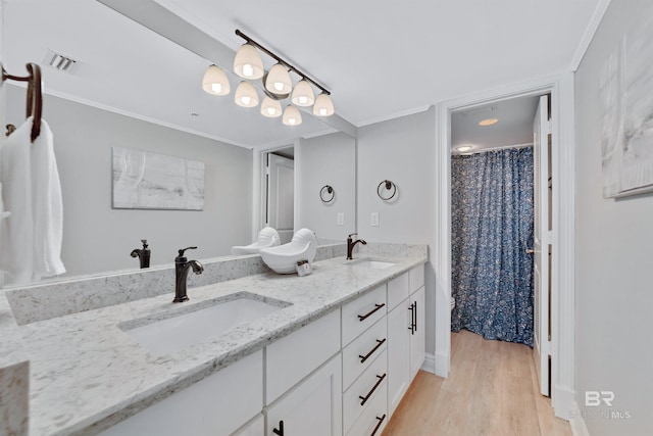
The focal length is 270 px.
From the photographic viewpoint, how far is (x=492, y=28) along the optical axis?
1.29 metres

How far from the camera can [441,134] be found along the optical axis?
211cm

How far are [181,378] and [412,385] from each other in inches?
77.5

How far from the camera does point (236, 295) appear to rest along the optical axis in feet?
3.77

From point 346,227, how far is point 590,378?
1708mm

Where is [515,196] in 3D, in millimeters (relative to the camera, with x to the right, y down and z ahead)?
(2006, -227, 2855)

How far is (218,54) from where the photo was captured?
1342mm

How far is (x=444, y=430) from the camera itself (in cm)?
157

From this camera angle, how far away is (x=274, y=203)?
5.49 ft

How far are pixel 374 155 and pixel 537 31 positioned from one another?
1.32 metres

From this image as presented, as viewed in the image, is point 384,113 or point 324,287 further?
point 384,113

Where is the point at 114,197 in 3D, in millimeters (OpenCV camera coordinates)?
(-778, -75, 989)

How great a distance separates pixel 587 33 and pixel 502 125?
121 cm

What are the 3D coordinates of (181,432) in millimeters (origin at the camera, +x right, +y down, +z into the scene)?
(-307, 452, 568)

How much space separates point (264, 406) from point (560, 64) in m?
2.29

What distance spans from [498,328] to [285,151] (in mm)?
2793

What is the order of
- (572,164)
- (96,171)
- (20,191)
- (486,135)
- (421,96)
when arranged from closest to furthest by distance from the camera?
(20,191) < (96,171) < (572,164) < (421,96) < (486,135)

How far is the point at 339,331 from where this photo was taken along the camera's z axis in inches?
41.9

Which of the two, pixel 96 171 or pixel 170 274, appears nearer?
pixel 96 171

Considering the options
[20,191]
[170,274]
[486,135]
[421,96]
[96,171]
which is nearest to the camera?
[20,191]

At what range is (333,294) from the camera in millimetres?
1103

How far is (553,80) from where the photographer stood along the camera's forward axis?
170cm
